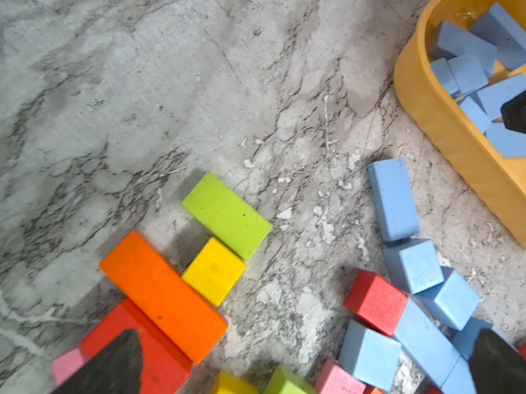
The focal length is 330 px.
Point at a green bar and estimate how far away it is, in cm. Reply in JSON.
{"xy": [235, 223], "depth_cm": 23.0}
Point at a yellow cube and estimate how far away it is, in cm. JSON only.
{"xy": [215, 271], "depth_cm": 20.9}
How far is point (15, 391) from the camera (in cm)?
19.9
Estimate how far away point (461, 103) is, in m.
0.287
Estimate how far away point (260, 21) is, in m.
0.277
